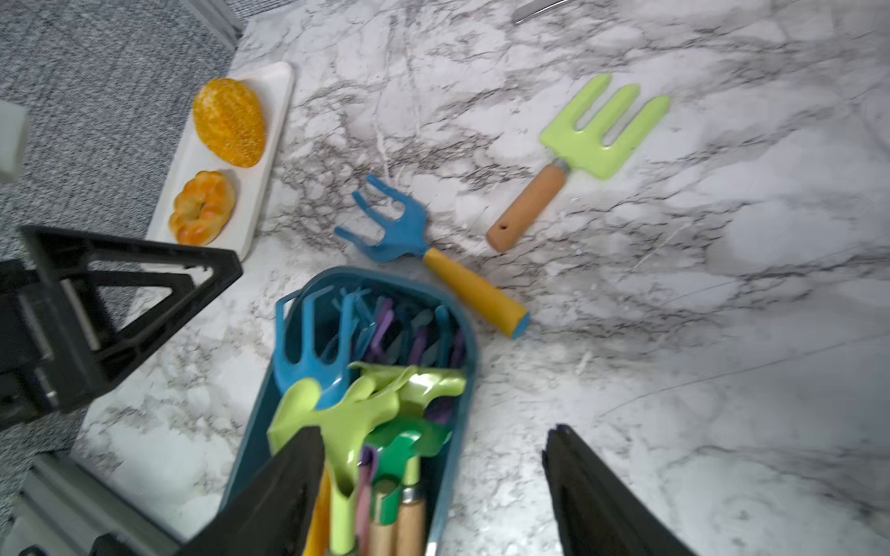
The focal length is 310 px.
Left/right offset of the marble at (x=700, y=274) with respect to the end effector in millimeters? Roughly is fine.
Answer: right 190 millimeters
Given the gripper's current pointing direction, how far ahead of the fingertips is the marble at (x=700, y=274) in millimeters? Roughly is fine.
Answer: 138 millimeters
